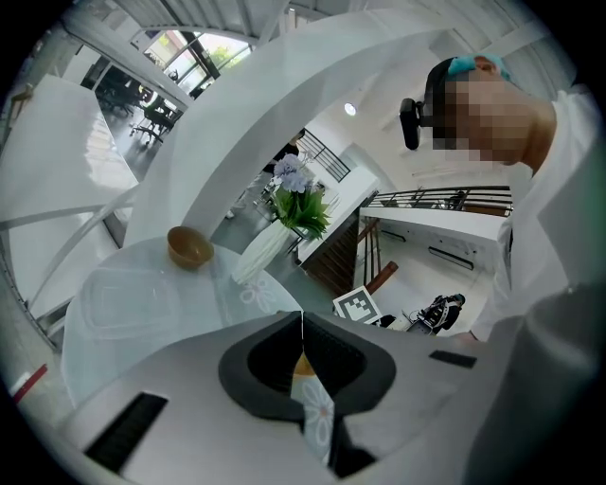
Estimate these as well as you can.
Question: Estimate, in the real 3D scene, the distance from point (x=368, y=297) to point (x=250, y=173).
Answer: Around 1.6 ft.

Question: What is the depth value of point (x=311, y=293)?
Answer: Roughly 7.0 ft from the viewpoint.

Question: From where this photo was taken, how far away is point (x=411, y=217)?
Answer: Its depth is about 9.6 ft.

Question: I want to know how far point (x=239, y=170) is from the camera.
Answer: The depth is 1.2 ft.

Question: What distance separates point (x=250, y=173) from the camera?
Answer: Close to 1.5 ft.

